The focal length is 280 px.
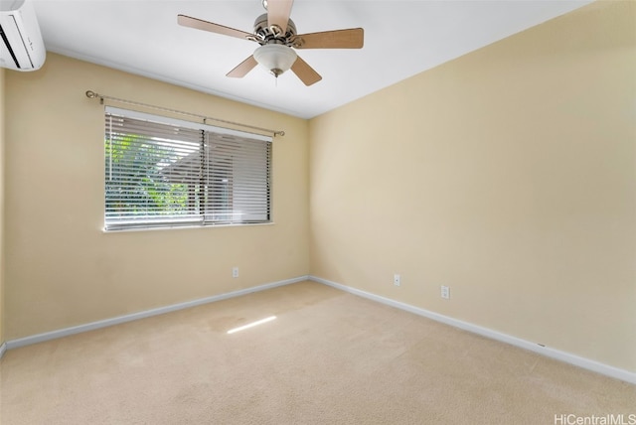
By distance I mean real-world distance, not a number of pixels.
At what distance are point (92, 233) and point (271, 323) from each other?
1.90m

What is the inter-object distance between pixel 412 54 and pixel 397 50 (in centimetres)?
18

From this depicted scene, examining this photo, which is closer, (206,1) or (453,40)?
(206,1)

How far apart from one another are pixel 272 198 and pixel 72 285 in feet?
7.58

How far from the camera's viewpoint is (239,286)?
361cm

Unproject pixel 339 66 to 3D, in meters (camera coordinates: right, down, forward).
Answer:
(0.21, -1.43, 2.71)

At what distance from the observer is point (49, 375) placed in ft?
6.26

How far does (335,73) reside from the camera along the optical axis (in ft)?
9.42

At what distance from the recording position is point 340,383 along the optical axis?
71.7 inches

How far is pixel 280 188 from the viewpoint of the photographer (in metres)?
4.02

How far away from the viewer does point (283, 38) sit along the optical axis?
1802mm

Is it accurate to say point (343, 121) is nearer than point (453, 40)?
No

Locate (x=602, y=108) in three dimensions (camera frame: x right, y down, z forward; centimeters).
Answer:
(195, -71, 189)

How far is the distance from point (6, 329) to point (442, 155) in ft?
13.4

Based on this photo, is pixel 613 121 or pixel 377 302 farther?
pixel 377 302

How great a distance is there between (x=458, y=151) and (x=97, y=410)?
328 centimetres

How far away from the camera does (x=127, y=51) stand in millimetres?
2447

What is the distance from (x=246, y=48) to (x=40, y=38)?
1.45 meters

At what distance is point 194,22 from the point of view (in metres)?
1.63

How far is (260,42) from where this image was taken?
6.07 ft

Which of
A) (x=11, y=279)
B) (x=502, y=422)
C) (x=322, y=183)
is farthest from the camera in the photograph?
(x=322, y=183)

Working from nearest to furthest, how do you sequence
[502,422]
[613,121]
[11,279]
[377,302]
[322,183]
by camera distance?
[502,422] → [613,121] → [11,279] → [377,302] → [322,183]

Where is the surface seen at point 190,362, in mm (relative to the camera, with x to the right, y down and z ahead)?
(-952, 1122, 2062)
